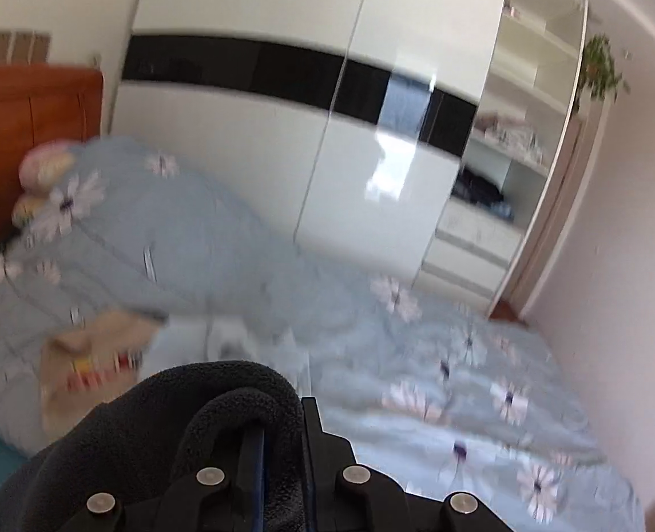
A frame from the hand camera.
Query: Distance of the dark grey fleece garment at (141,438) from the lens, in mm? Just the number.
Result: 98
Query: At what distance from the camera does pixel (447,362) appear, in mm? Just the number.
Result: 948
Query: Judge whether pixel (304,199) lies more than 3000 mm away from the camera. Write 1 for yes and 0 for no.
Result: 0
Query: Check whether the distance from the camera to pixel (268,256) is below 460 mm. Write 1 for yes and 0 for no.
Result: 0
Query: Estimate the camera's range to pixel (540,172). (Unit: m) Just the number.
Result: 1.451
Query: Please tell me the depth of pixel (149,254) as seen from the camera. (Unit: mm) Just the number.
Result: 824
